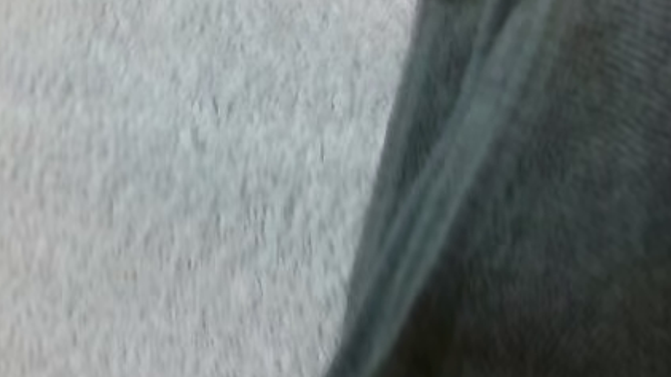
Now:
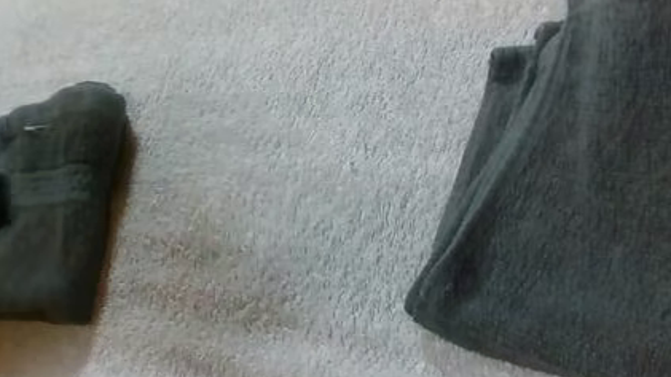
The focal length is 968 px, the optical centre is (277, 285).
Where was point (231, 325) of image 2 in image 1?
out of view
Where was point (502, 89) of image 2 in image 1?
[448, 12]
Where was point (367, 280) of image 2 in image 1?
[240, 338]
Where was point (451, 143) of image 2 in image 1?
[362, 105]
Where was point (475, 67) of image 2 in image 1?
out of view
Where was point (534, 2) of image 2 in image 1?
out of view
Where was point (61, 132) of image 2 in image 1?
out of view
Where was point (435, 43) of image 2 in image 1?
out of view
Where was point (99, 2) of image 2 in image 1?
out of view
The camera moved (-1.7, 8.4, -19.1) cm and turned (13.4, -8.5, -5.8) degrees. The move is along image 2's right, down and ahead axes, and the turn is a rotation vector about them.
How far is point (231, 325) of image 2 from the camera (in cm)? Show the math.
In image 1: out of view, so can't triangulate
Estimated depth ≈ 50.6 cm
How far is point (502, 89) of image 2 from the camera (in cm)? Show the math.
In image 1: (448, 12)
Lens distortion: small
With the camera's turn undone = (448, 12) rotated by (-13.4, 8.5, 5.8) degrees = (608, 265)
Parallax in y = 265 - 89 = 176 px
Pixels from centre = 265 - 285 = -20 px
Depth = (focal length · move down - pixels from centre · move ahead) / parallax = (968 · 8.4 - (-20) · (-19.1)) / 176 = (8131.2 - 382) / 176 = 7749.2 / 176 = 44.0 cm
